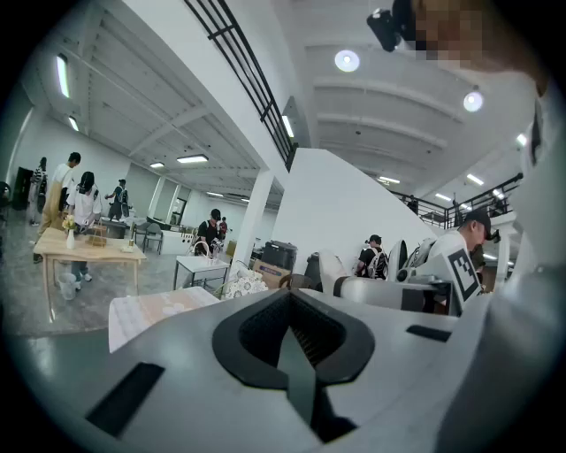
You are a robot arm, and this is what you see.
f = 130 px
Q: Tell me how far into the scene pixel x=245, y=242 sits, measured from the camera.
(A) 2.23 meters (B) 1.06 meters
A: (A)
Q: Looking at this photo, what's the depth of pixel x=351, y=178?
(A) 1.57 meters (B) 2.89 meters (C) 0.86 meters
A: (B)
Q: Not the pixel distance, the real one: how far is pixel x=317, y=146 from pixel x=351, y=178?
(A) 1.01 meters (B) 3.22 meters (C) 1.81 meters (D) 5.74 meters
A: (B)
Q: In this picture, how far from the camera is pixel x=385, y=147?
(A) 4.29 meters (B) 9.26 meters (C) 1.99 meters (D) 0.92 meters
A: (A)
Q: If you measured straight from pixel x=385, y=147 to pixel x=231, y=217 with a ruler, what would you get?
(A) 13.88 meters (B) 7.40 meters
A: (B)
